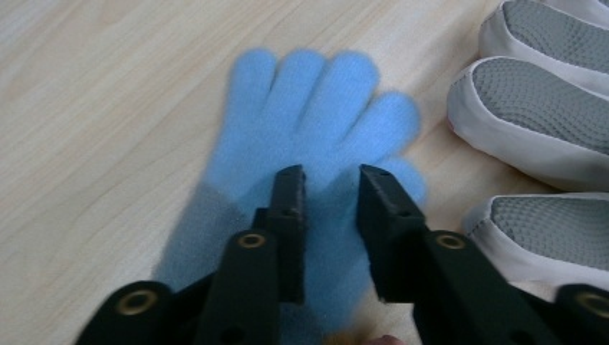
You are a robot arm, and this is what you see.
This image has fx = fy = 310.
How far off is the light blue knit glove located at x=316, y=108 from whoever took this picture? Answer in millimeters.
Around 125 millimeters.
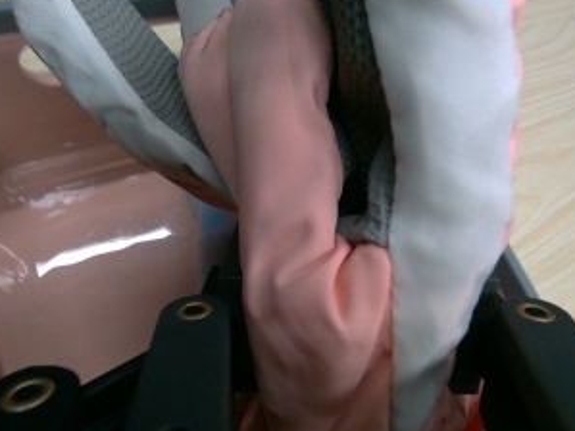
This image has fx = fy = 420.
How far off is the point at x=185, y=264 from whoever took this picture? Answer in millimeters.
Around 214 millimeters.
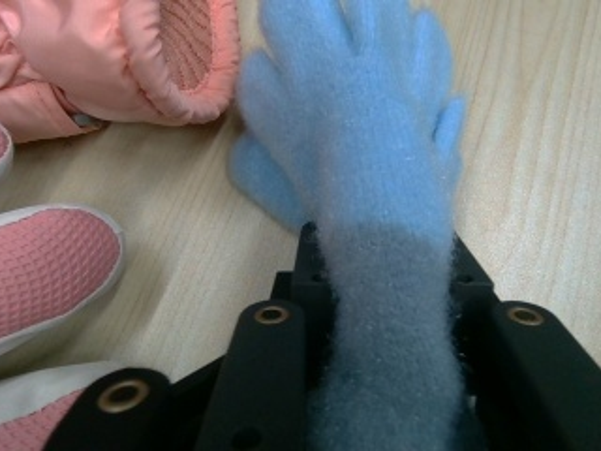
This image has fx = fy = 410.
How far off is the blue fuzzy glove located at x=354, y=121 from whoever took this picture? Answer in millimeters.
Around 84 millimeters.
